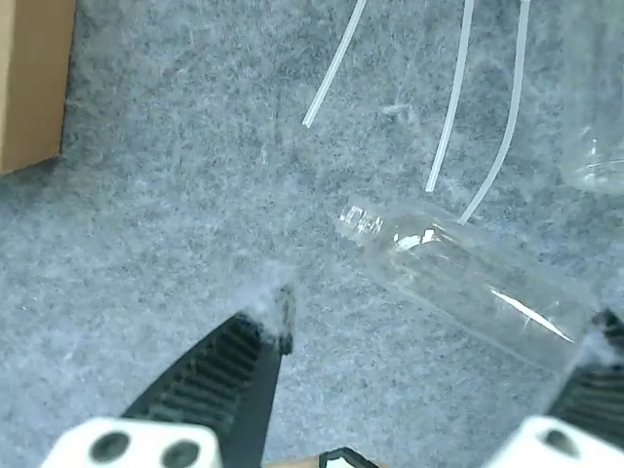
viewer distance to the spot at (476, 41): 175 mm
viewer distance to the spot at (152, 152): 195 mm
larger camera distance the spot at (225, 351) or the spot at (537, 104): the spot at (537, 104)
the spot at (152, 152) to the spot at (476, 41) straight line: 143 mm
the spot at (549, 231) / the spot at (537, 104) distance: 57 mm
